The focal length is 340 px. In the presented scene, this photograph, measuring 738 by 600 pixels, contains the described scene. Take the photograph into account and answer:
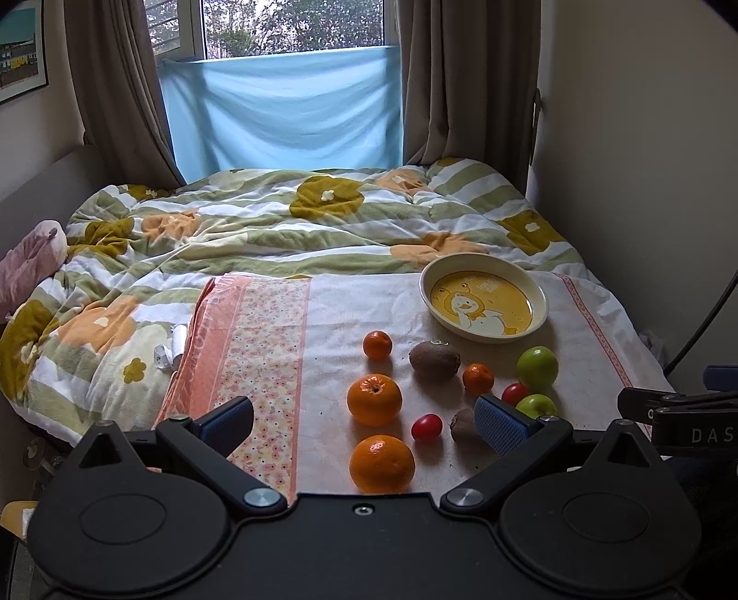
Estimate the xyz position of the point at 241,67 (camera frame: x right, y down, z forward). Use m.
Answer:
(-0.579, -1.193, 1.220)

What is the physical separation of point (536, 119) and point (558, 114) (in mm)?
162

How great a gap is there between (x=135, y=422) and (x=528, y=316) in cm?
78.4

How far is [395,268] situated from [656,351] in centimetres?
81.8

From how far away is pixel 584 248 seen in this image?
3.689 feet

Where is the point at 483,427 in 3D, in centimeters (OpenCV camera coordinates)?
(4.9, 4.3, 13.0)

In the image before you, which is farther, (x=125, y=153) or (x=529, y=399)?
(x=125, y=153)

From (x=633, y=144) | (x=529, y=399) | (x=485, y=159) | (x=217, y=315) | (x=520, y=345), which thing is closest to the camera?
(x=529, y=399)

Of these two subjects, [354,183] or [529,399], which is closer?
[529,399]

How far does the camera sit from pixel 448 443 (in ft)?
1.162

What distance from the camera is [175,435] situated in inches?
3.29

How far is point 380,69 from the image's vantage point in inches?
50.93

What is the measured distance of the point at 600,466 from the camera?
63mm

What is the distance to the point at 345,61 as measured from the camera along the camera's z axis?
1260mm

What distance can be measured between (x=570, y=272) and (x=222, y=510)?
3.176 feet

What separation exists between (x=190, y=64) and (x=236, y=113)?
381 millimetres

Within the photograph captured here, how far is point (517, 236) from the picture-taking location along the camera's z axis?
3.354ft

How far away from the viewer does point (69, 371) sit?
608 millimetres

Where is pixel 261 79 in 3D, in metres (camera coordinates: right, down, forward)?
(-0.484, -1.136, 1.280)

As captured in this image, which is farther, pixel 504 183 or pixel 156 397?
pixel 504 183

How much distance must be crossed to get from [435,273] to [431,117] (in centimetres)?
100.7

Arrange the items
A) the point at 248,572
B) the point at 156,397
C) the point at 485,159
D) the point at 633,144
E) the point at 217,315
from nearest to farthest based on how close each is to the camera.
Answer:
1. the point at 248,572
2. the point at 217,315
3. the point at 156,397
4. the point at 633,144
5. the point at 485,159

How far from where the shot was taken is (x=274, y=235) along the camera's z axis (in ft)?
3.261
